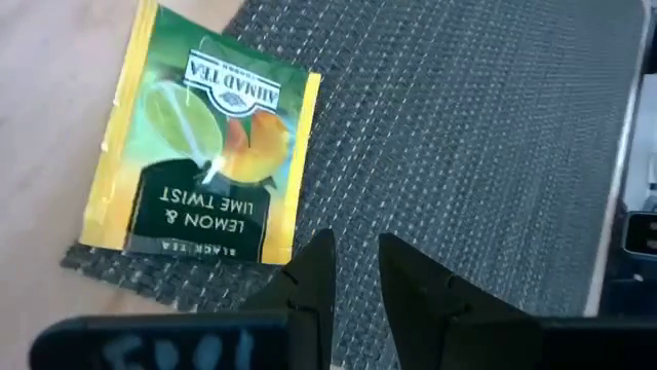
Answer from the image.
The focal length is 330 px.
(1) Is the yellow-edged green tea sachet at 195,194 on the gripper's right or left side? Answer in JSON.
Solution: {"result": "left"}
